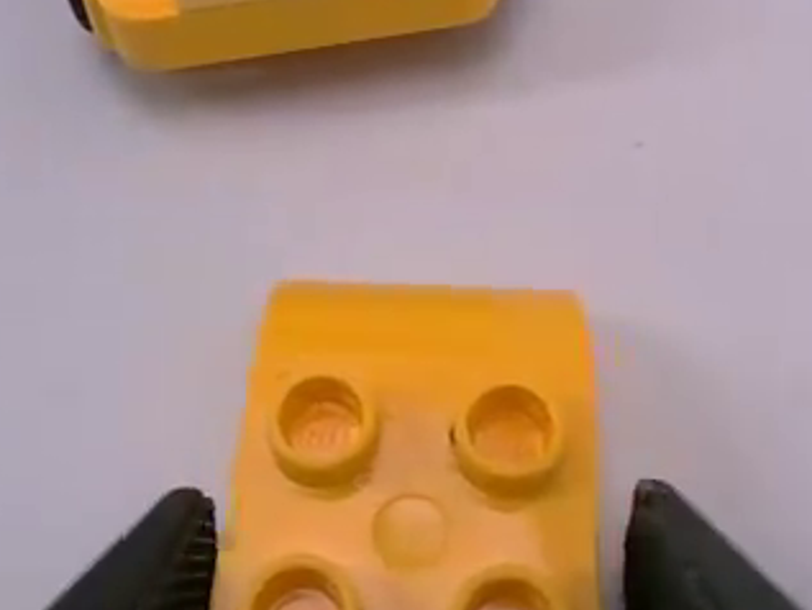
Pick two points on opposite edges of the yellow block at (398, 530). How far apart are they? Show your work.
Actual size ~ 3.0 cm
Edges: (226, 530), (595, 530)
Size in the image = 595 - 226 = 369 px
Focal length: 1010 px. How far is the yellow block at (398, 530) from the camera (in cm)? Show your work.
Distance = focal length * actual size / size in the image = 1010 * 3.0 / 369 = 8.2 cm
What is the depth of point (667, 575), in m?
0.079
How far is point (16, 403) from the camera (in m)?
0.113
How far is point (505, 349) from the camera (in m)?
0.092
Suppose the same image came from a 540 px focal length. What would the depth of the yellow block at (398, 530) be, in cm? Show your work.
Distance = focal length * actual size / size in the image = 540 * 3.0 / 369 = 4.4 cm
